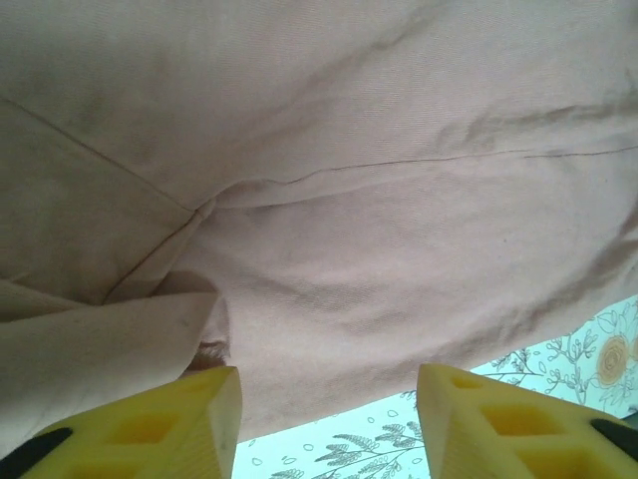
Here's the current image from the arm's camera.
Side offset from my fingertips to the pink t-shirt at pixel [349, 200]? Answer in centimetres. Use a full sentence.
Lining my fingers up with the pink t-shirt at pixel [349, 200] takes a sideways move of 1.0 cm to the right.
How far must you still advance to be level with the pink t-shirt at pixel [349, 200]? Answer in centimetres. Use a full sentence.
The forward distance from the fingertips along the gripper's axis to the pink t-shirt at pixel [349, 200] is 9.5 cm.
